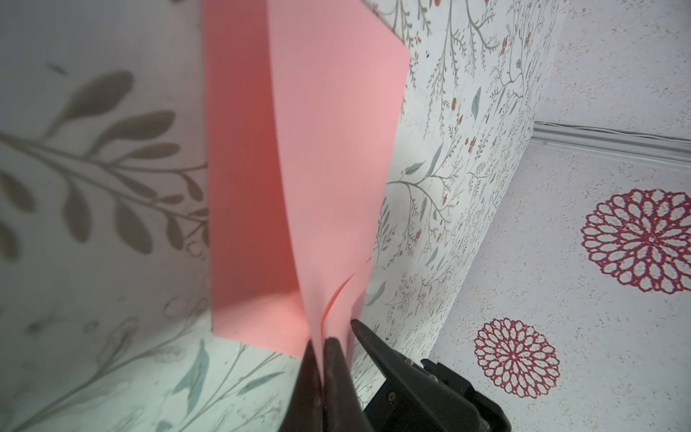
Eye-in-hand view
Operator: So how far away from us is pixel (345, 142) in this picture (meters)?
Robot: Approximately 0.103 m.
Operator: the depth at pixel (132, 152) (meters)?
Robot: Approximately 0.054 m.
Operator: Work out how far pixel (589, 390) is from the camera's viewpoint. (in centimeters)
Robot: Approximately 53.8 cm.
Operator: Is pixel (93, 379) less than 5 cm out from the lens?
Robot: No.
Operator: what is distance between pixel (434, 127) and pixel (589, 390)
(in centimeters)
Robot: Approximately 76.3 cm.
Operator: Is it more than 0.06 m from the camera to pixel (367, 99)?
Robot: Yes.
